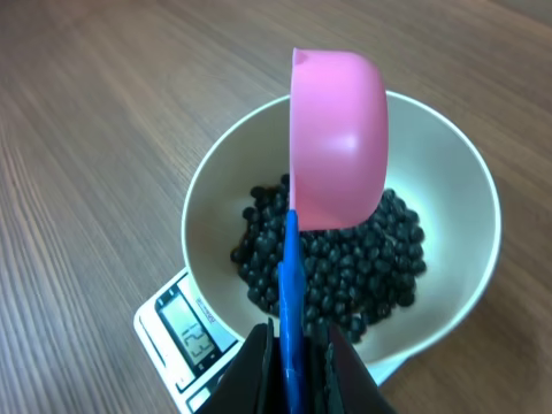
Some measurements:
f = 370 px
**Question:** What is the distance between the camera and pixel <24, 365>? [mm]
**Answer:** 305mm.

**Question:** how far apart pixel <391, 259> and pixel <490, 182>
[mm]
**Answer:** 76mm.

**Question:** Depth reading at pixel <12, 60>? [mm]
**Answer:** 519mm.

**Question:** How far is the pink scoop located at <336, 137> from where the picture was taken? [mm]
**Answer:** 120mm.

